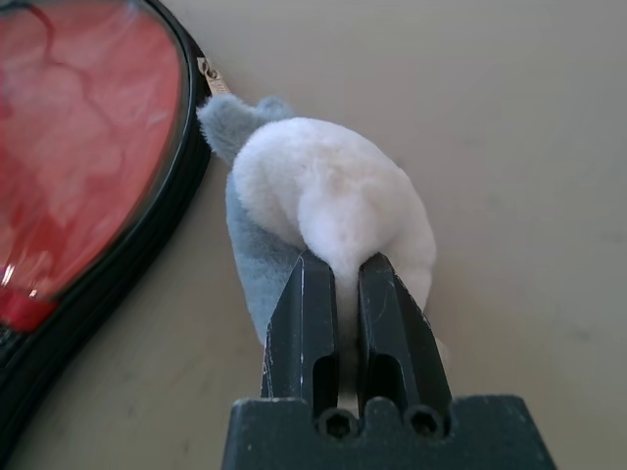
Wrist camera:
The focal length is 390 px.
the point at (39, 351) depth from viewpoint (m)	0.15
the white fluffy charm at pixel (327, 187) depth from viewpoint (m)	0.11
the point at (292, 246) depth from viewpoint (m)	0.12
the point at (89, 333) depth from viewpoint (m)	0.16
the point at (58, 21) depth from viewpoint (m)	0.20
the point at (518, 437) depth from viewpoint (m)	0.06
